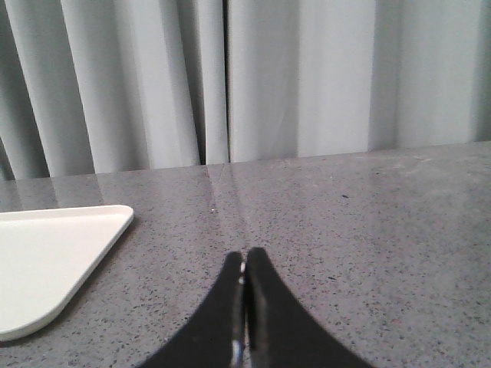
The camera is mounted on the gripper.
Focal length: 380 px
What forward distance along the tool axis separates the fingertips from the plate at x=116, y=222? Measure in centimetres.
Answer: 29.5
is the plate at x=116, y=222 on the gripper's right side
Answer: No
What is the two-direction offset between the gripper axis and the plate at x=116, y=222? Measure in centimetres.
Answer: left: 15.3; down: 13.6
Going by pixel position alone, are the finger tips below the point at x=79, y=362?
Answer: No
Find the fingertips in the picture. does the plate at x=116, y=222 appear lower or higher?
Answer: Higher
